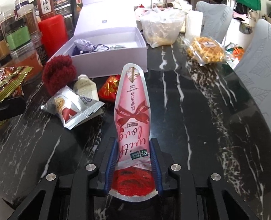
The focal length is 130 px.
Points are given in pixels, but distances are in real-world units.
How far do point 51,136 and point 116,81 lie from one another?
13.5 centimetres

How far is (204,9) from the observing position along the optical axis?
2.093 feet

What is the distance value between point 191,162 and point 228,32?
2193mm

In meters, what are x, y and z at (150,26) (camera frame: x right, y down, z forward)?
(0.047, -0.255, 0.350)

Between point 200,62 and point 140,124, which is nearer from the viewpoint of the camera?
point 140,124

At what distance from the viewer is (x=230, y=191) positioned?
5.1 centimetres

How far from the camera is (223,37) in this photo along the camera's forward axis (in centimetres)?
52.6

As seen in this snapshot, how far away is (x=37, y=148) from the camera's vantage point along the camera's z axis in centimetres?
16.1

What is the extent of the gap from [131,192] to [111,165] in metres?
0.036

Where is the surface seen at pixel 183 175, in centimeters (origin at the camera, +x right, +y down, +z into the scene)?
(2.9, 3.9, 7.0)

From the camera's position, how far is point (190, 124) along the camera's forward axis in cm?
18.2

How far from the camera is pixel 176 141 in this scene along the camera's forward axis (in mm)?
167

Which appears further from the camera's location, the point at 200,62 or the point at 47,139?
the point at 200,62

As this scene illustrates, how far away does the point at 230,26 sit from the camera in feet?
4.276

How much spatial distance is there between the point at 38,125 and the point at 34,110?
0.057m

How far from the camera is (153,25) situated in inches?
13.54

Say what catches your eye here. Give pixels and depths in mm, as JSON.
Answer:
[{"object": "big dark table", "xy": [212, 110], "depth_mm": 199}, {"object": "small red packet", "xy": [110, 88], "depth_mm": 205}, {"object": "long pink pouch", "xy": [134, 110], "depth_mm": 137}, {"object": "silver packet", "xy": [71, 108], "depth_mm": 154}]

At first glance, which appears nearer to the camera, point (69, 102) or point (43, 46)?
point (69, 102)
